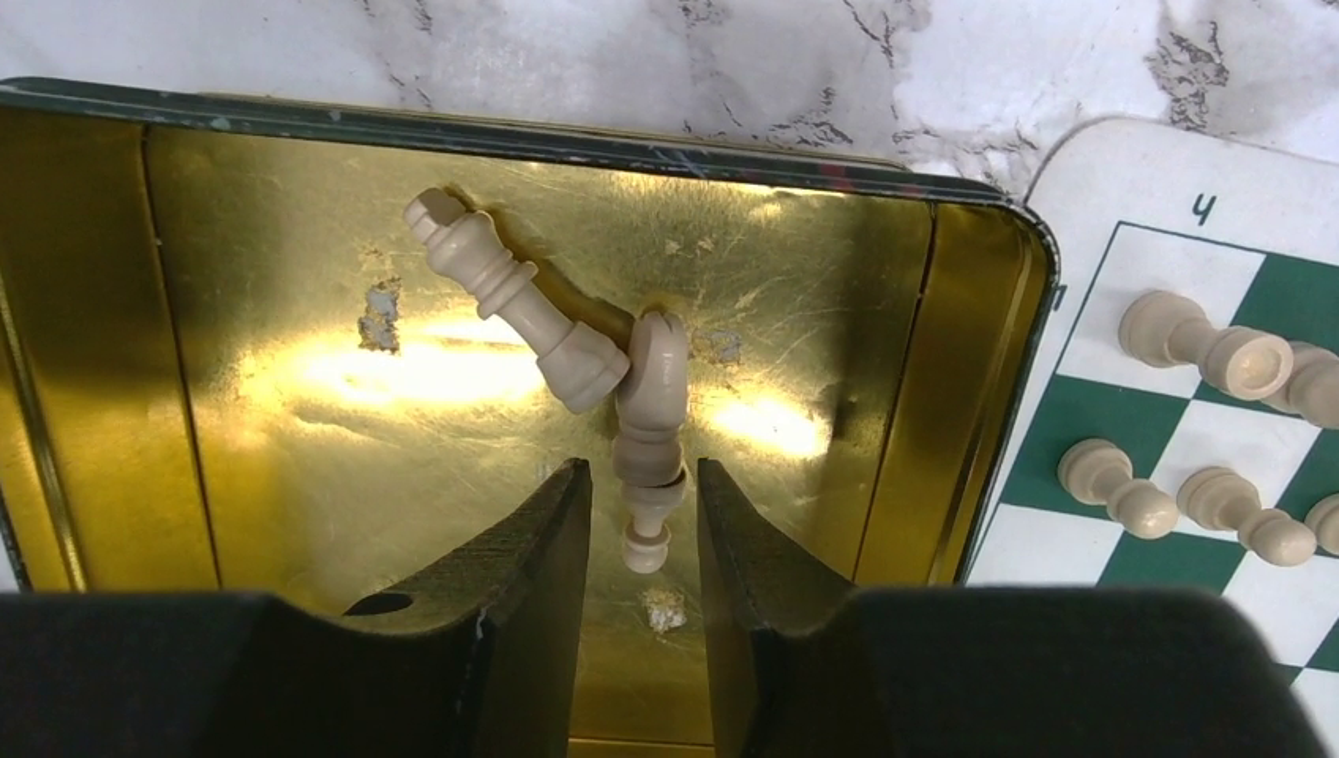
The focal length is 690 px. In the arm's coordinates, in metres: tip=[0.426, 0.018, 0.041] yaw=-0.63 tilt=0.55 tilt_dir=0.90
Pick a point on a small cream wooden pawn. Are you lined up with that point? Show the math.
Small cream wooden pawn: pixel (1095, 472)
Spot straight below the gripper: (642, 473)
Error right in the image ≈ 0.110 m
Error up in the image ≈ -0.006 m
Image right, in the arm's axes = (cos(yaw), sin(yaw)) = (cos(-0.63), sin(-0.63)) = (0.808, -0.589)
Image up, in the arm's axes = (-sin(yaw), cos(yaw)) = (0.589, 0.808)
Move = error right × image right + error up × image up = 0.110 × (0.808, -0.589) + (-0.006) × (0.589, 0.808) = (0.085, -0.070) m
New position = tip + move = (0.426, 0.018) + (0.085, -0.070) = (0.511, -0.052) m
Length of the move = √(0.085² + (-0.070)²) = 0.110 m
Lined up (within 0.02 m)? 0.110 ≥ 0.02, so no
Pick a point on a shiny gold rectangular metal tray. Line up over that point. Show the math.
Shiny gold rectangular metal tray: pixel (243, 454)
Spot straight below the gripper: (642, 473)
Error right in the image ≈ -0.099 m
Error up in the image ≈ -0.004 m
Image right, in the arm's axes = (cos(yaw), sin(yaw)) = (cos(-0.63), sin(-0.63)) = (0.808, -0.589)
Image up, in the arm's axes = (-sin(yaw), cos(yaw)) = (0.589, 0.808)
Move = error right × image right + error up × image up = -0.099 × (0.808, -0.589) + (-0.004) × (0.589, 0.808) = (-0.082, 0.055) m
New position = tip + move = (0.426, 0.018) + (-0.082, 0.055) = (0.344, 0.073) m
Length of the move = √((-0.082)² + 0.055²) = 0.099 m
Lined up to begin with (within 0.02 m)? 0.099 ≥ 0.02, so no
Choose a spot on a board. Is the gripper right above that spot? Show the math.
Board: pixel (1188, 213)
Spot straight below the gripper: (642, 473)
Error right in the image ≈ 0.124 m
Error up in the image ≈ 0.054 m
Image right, in the arm's axes = (cos(yaw), sin(yaw)) = (cos(-0.63), sin(-0.63)) = (0.808, -0.589)
Image up, in the arm's axes = (-sin(yaw), cos(yaw)) = (0.589, 0.808)
Move = error right × image right + error up × image up = 0.124 × (0.808, -0.589) + 0.054 × (0.589, 0.808) = (0.132, -0.029) m
New position = tip + move = (0.426, 0.018) + (0.132, -0.029) = (0.558, -0.011) m
Length of the move = √(0.132² + (-0.029)²) = 0.135 m
Lined up (within 0.02 m)? 0.135 ≥ 0.02, so no
